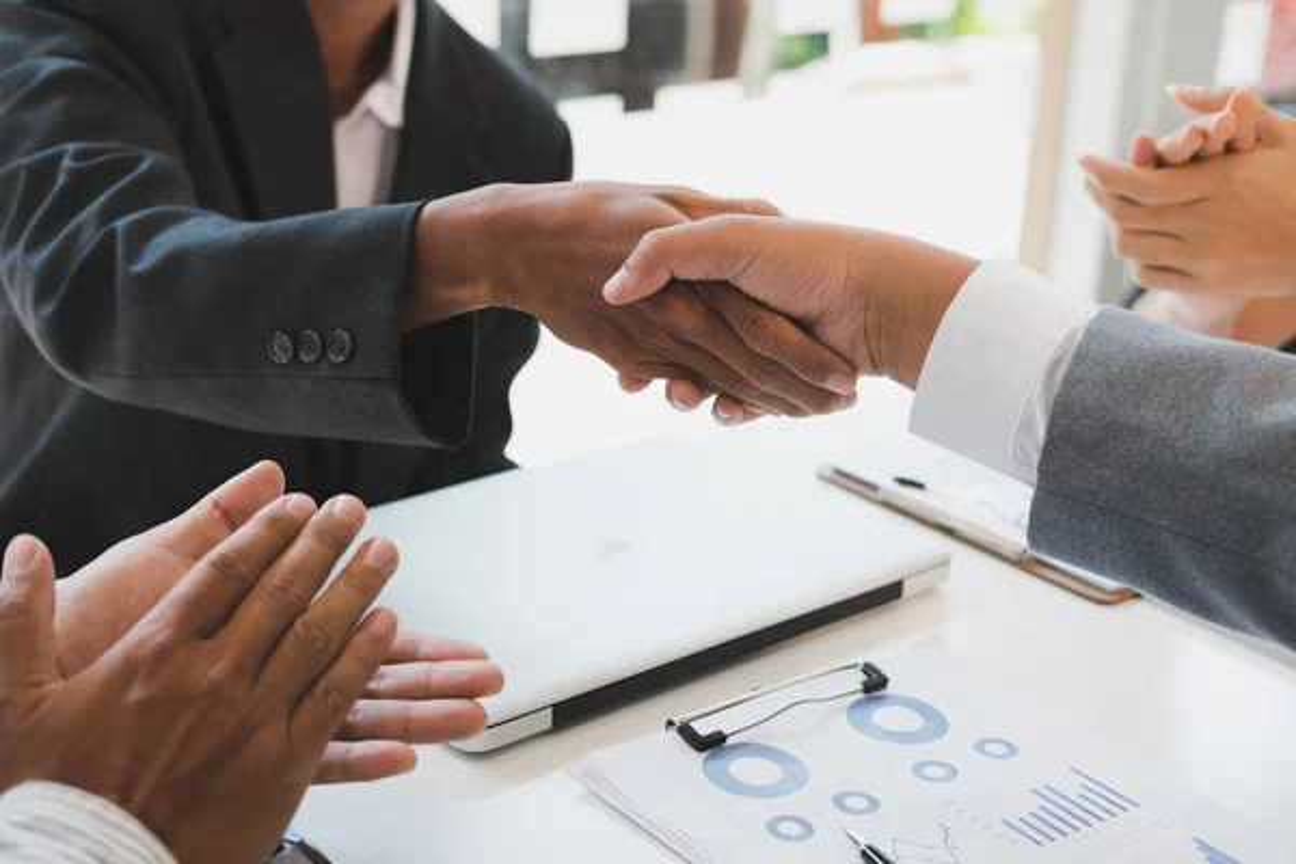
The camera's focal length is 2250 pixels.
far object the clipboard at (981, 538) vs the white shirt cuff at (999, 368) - the clipboard
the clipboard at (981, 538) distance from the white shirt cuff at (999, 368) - 23cm
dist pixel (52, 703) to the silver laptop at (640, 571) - 34cm
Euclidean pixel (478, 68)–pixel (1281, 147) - 50cm
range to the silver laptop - 113cm
